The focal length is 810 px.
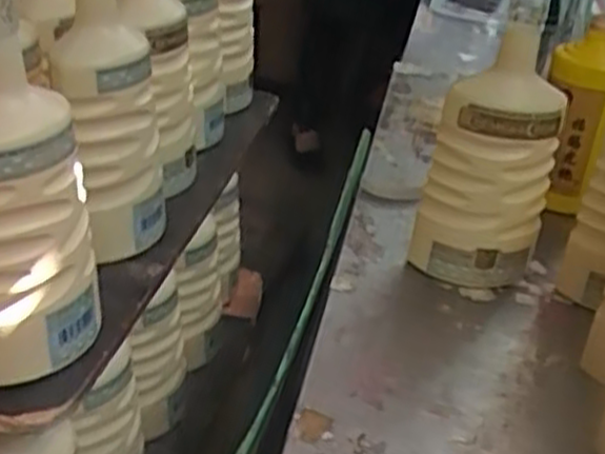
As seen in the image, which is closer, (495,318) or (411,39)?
(495,318)

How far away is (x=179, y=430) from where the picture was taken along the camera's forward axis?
2.897 feet

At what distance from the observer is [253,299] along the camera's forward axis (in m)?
1.07

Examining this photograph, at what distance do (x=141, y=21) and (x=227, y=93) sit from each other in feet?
0.75

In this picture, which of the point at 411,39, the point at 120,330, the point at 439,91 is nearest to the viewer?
the point at 120,330

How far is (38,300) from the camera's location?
50.6cm

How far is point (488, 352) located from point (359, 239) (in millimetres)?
163

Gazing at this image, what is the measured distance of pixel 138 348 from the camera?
2.471ft

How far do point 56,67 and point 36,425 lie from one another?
0.783ft

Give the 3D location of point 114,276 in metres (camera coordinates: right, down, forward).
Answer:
(-0.144, 0.038, 0.626)

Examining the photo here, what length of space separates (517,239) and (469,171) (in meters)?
0.08

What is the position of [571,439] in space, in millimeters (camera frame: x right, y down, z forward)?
(182, 143, 555)

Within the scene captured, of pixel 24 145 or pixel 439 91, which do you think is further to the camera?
pixel 439 91

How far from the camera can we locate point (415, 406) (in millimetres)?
573

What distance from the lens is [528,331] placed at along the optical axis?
0.66 metres

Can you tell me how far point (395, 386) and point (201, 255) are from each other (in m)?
0.35

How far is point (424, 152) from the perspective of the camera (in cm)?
90.0

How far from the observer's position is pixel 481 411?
0.58 m

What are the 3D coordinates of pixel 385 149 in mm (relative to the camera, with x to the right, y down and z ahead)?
(89, -83, 864)

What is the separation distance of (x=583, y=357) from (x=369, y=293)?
17.3 centimetres

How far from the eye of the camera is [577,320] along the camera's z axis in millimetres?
685

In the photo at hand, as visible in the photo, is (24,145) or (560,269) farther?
(560,269)

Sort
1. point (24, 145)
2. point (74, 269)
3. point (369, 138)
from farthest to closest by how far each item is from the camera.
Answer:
1. point (369, 138)
2. point (74, 269)
3. point (24, 145)
